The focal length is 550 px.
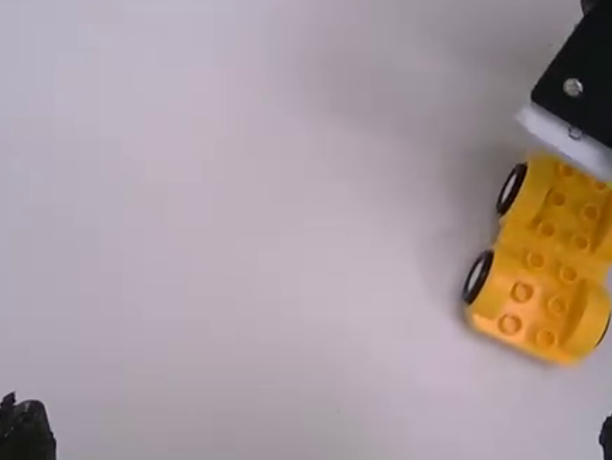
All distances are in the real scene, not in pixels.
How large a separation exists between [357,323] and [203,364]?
0.077 meters

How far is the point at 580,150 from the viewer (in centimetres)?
18.0

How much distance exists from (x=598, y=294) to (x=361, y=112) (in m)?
0.146

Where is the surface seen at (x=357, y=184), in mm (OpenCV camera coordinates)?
(27, -24, 285)

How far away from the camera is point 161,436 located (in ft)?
0.850

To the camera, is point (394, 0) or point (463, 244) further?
point (394, 0)

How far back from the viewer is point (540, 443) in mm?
254

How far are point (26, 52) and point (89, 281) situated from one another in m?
0.137

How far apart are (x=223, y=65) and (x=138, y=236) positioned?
0.340 ft

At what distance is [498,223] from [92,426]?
0.222 metres

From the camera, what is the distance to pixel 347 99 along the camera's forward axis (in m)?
0.296

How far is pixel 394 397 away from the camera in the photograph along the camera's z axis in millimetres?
261

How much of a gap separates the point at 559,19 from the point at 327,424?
0.825 ft

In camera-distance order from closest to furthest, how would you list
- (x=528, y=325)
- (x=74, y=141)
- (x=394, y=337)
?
(x=528, y=325)
(x=394, y=337)
(x=74, y=141)

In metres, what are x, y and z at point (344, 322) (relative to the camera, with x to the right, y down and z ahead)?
(0.019, 0.045, 0.269)

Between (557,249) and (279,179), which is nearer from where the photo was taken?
(557,249)

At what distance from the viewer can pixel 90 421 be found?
26.2cm

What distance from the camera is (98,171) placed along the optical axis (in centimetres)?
29.0

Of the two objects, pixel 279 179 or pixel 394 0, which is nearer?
pixel 279 179

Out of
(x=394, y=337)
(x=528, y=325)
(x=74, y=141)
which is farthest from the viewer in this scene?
(x=74, y=141)

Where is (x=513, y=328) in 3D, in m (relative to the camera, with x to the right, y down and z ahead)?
(0.094, 0.044, 0.247)

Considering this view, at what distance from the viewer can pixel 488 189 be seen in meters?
0.283

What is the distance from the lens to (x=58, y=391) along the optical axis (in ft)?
0.869
